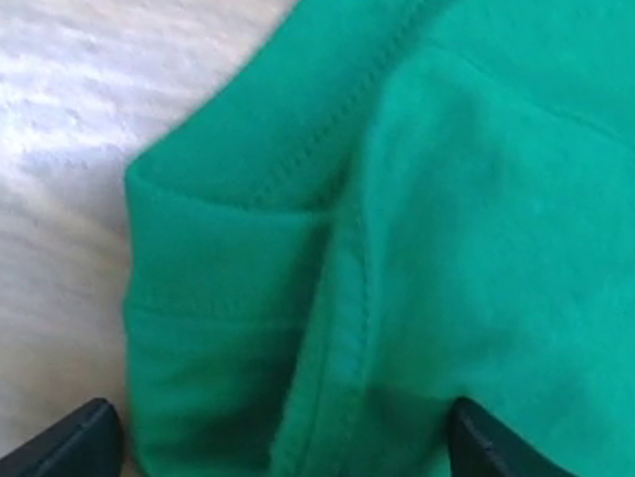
What's the z-distance of the spot at <425, 23> from the camera?
=> 15 centimeters
How far is the spot at <5, 181> from the spot at <442, 458>?
=> 9 centimeters
Estimate depth: the spot at <330, 269>.
=> 14 centimeters
